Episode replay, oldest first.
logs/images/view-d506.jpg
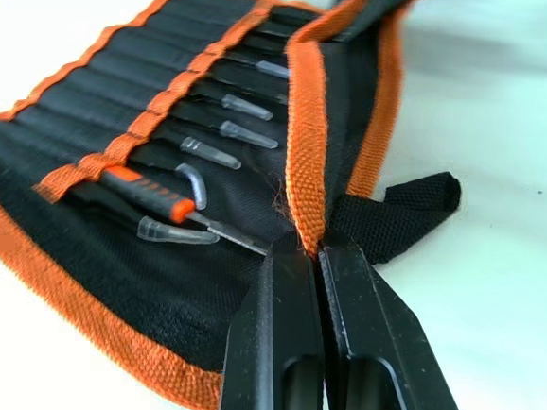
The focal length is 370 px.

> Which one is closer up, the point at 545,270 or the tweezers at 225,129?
That's the point at 545,270.
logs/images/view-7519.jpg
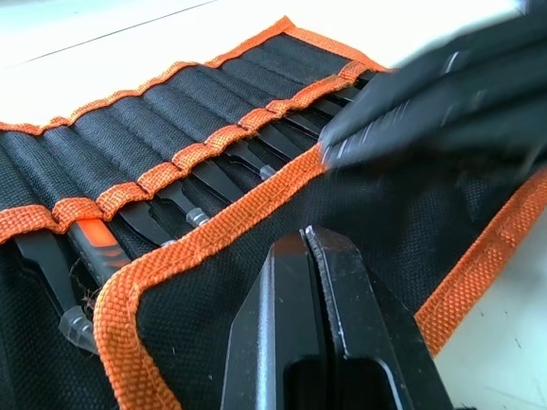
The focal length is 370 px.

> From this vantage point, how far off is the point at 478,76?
Maybe 7.8 cm.
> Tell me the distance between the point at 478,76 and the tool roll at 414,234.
Around 5.0 cm.
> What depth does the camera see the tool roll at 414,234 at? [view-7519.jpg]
Roughly 11.2 cm.
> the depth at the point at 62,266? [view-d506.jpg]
About 10.9 cm.
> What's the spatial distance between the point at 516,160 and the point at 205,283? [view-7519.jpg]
That's roughly 7.9 cm.
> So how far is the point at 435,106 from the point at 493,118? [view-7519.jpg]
About 1.4 cm.
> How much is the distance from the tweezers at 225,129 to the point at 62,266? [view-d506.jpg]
Straight line: 7.8 cm.
